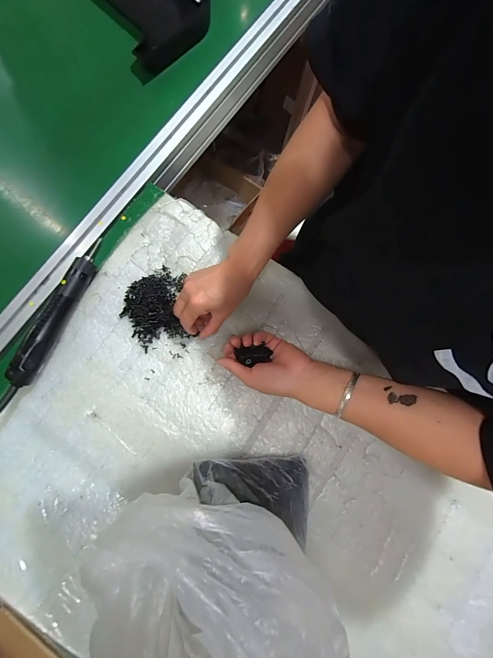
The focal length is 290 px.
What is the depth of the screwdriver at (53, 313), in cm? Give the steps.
Edge pixels: (101, 240), (12, 386)
True span across the line of sight: about 24.9 cm
Span in pixels = sqrt((101 - 12)^2 + (386 - 240)^2) = 171 px
Distance from the camera = focal length * true span / span in pixels = 290 * 24.9 / 171 = 42.2 cm
